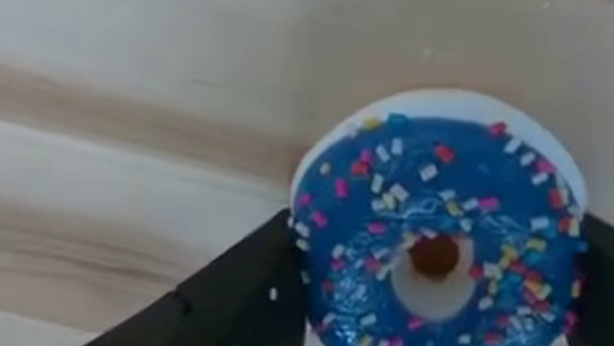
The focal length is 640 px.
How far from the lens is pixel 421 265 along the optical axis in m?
0.095

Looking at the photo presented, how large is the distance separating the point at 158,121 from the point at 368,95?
3.2cm

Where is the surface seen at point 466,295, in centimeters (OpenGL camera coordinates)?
(2.3, -1.7, -9.2)

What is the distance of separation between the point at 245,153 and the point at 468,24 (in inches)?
1.52

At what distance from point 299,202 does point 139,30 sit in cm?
3.3

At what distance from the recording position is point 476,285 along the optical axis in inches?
3.55

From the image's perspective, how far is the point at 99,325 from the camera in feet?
0.403

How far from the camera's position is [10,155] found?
0.107 m

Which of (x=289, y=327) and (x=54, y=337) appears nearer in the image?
(x=289, y=327)

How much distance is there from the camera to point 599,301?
86 mm

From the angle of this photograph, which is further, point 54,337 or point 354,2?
point 54,337

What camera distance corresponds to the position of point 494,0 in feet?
0.271

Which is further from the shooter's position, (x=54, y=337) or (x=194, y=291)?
(x=54, y=337)

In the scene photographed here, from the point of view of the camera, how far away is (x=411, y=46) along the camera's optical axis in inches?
3.44

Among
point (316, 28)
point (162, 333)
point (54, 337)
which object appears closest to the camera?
point (162, 333)

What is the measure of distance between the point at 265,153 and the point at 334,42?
21mm

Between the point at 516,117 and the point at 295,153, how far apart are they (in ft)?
0.109

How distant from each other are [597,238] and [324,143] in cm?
4.1

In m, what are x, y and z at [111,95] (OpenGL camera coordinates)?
(-0.029, 0.012, -0.099)

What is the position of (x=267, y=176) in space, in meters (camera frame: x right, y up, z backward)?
(-0.006, 0.000, -0.102)

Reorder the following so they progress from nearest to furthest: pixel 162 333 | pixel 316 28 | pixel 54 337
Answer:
pixel 162 333 < pixel 316 28 < pixel 54 337

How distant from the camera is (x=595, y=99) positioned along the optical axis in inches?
3.44

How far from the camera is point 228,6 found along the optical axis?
89 mm
